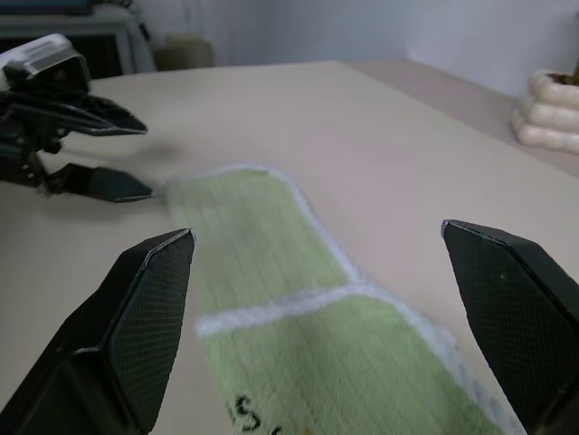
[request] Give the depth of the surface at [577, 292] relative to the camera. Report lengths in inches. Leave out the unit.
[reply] 2.5
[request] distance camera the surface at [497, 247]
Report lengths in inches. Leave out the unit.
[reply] 3.0
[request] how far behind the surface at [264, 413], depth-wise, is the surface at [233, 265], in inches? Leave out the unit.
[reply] 3.2
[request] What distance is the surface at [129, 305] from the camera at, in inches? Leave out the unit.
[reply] 2.4
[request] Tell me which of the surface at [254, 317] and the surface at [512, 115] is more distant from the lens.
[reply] surface at [512, 115]
